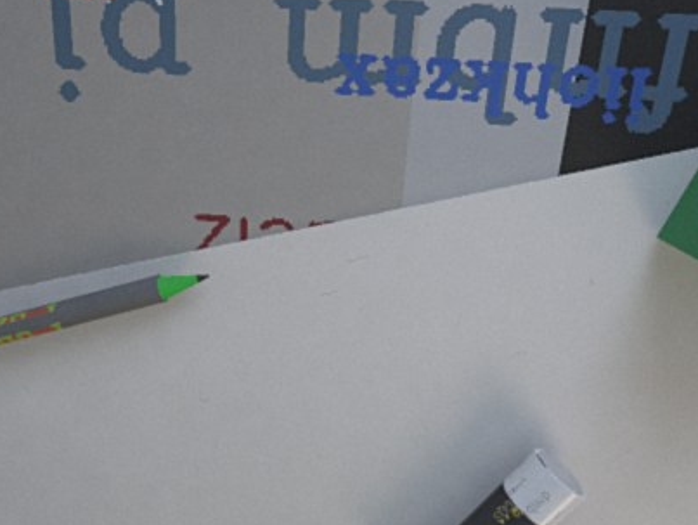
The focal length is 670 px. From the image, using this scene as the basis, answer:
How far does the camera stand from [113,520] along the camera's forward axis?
238mm

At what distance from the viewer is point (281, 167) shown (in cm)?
20.4

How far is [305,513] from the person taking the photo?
23.9cm

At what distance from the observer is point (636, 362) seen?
0.737 feet

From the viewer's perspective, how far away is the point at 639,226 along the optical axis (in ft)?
0.69

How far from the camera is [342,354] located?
0.725 ft

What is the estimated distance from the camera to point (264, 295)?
21.5 centimetres

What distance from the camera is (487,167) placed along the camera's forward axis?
0.21m
